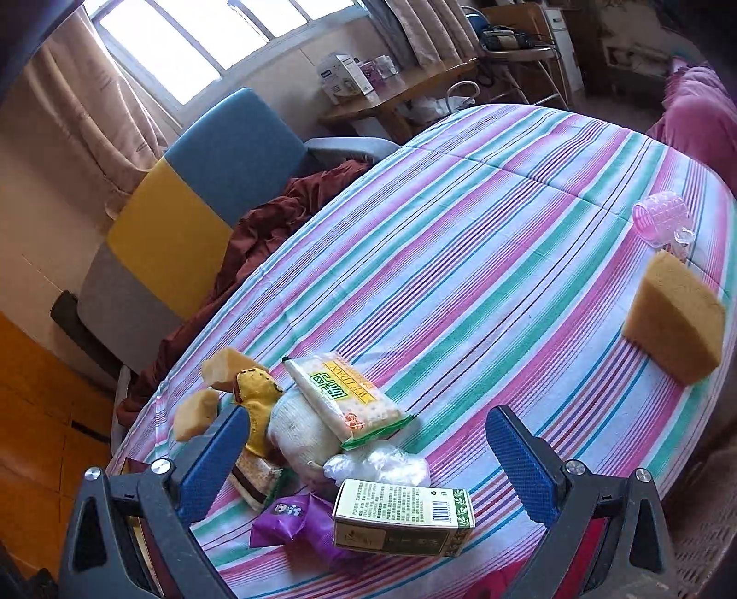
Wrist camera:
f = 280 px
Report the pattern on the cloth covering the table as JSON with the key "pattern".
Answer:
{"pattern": "striped"}
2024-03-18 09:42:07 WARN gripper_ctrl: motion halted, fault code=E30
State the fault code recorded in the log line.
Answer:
The fault code recorded is E30.
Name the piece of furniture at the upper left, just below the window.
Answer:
It is a chair with a backrest in blue, yellow and grey.
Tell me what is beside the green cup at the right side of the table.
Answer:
The cup is pink, not green; a tan sponge-like block is beside it.
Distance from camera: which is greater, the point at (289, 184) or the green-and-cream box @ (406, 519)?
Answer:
point at (289, 184)
